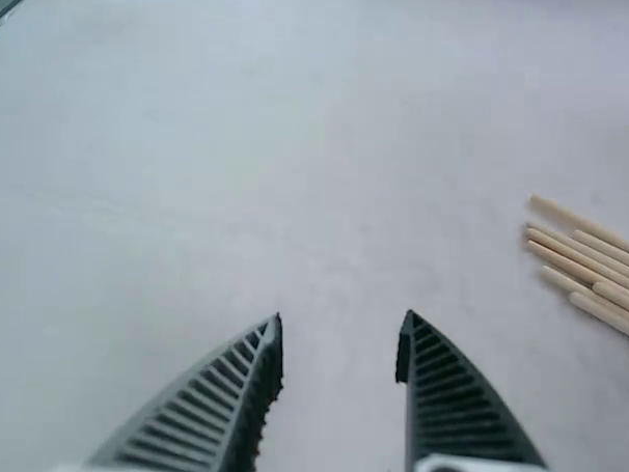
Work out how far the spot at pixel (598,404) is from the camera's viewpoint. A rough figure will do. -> about 18 centimetres
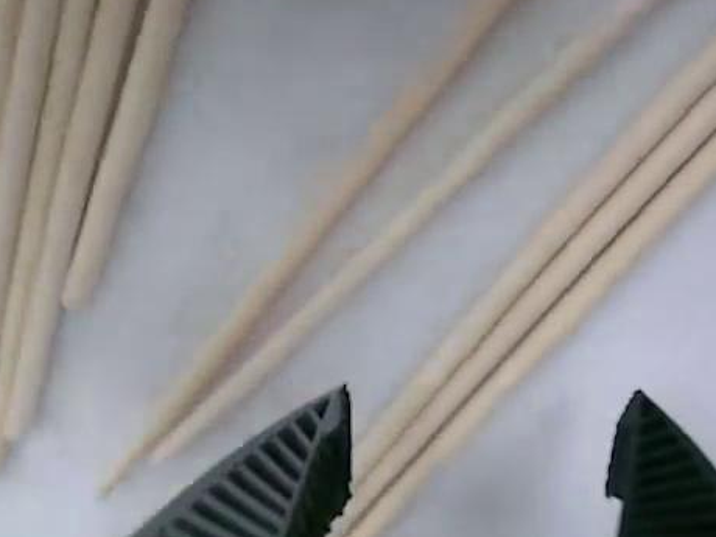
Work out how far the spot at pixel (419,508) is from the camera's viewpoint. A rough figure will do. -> about 16 centimetres
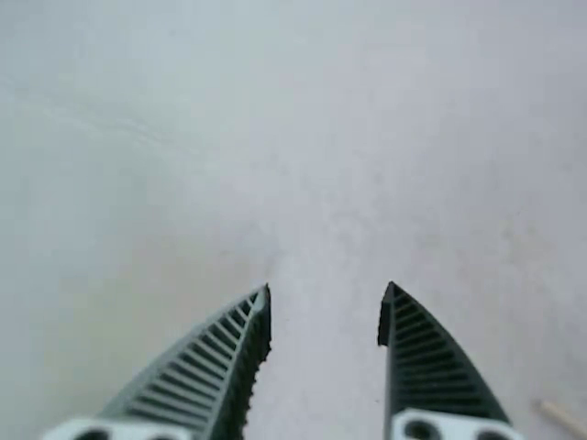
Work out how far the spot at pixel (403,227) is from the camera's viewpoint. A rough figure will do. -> about 21 centimetres
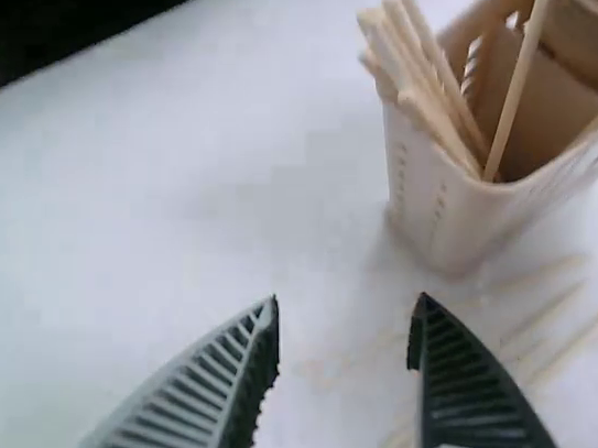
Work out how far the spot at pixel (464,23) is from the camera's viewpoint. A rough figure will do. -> about 22 centimetres
